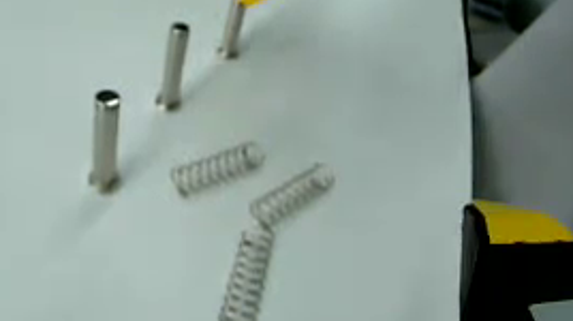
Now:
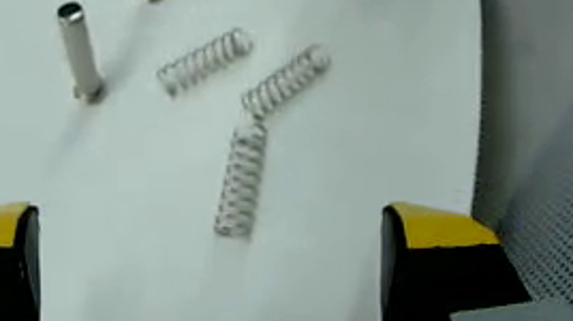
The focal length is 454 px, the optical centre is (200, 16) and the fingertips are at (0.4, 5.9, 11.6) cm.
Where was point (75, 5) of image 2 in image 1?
[113, 93]
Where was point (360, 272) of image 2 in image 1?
out of view
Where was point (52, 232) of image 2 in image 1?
[59, 300]
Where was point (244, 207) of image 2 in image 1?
[248, 300]
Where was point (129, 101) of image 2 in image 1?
[141, 195]
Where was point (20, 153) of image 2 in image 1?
[30, 221]
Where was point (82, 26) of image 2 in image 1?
[115, 114]
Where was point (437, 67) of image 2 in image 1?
[430, 194]
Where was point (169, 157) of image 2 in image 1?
[178, 251]
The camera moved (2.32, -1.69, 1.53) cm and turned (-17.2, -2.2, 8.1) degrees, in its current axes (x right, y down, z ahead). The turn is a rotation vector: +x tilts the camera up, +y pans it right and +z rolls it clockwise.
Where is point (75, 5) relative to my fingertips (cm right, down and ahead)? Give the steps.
Match in image 1: (113, 93)
Lens distortion: small
Without the rotation = (113, 93) rotated by (17.2, 2.2, -8.1) degrees = (134, -34)
Disparity in x = 134 - 75 = 59 px
Pixels from centre = 134 - 200 = -66 px
Depth = (focal length · move right - pixels from centre · move ahead) / disparity = (454 · 2.32 - (-66) · 1.53) / 59 = (1053.28 - (-100.98)) / 59 = 1154.26 / 59 = 19.6 cm
Right of the camera = (x - centre x) · depth / focal length = (75 - 200) · 19.6 / 454 = -5.4 cm
Down from the camera = (y - centre y) · depth / focal length = (5 - 16) · 19.6 / 454 = -0.5 cm
From the fingertips = (right, down, depth) - fingertips = (-5.4, -0.5, 19.6) - (0.4, 5.9, 11.6) = (-5.8, -6.4, 8.0) cm
Between the fingers? no
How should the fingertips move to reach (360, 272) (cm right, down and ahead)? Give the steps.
Match in image 1: out of view, so can't triangulate
Estimated depth ≈ 16.2 cm
Right of the camera ≈ 6.8 cm
Down from the camera ≈ 10.9 cm
From the fingertips = (right, down, depth) - fingertips = (6.8, 10.9, 16.2) - (0.4, 5.9, 11.6) = (6.4, 5.0, 4.6) cm
Between the fingers? no
